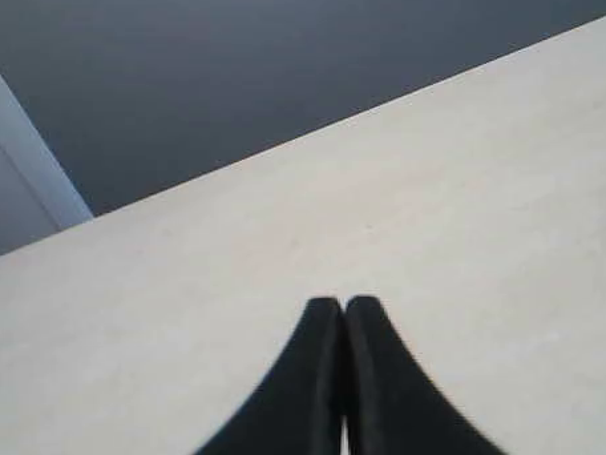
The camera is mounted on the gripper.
In this image, the depth of the surface at x=504, y=429 is roughly 32.9 cm.
In this image, the depth of the surface at x=8, y=20 is roughly 95.8 cm.
In this image, the depth of the surface at x=267, y=280 is roughly 51.5 cm.
